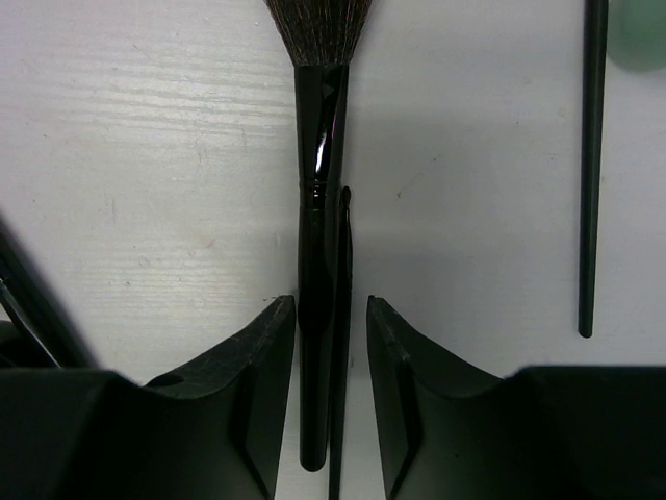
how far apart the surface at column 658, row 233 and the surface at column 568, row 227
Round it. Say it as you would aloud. four centimetres
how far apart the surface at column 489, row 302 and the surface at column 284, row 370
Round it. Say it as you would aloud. eight centimetres
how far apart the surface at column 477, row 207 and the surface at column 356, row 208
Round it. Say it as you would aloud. four centimetres
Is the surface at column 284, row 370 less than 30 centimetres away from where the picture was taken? yes
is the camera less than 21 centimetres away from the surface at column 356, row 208 yes
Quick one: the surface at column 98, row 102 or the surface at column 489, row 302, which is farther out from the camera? the surface at column 489, row 302
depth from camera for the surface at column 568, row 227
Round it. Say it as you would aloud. fifteen centimetres
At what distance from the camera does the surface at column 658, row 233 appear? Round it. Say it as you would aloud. fifteen centimetres
